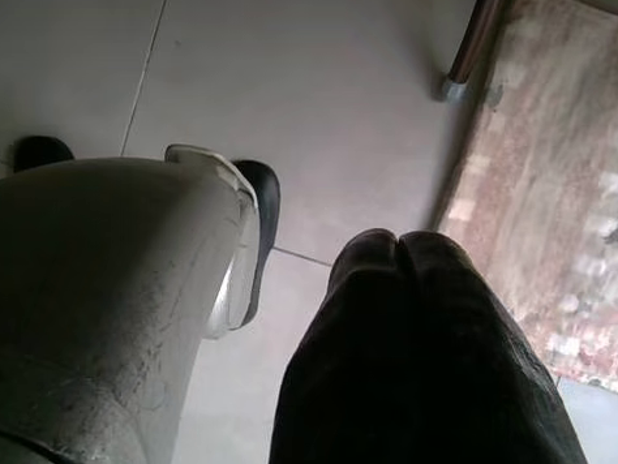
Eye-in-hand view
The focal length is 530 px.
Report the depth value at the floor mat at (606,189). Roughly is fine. ~61 cm
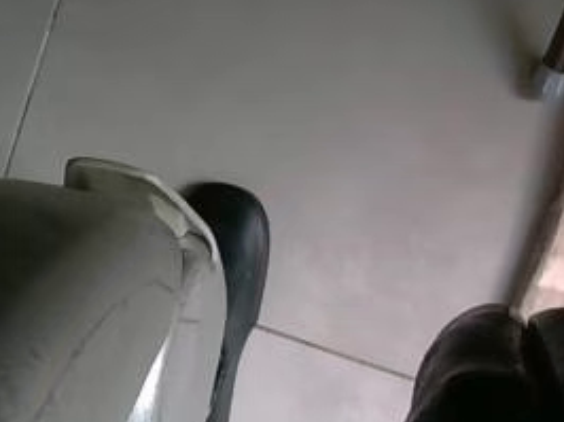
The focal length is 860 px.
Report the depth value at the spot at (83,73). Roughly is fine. ~65 cm
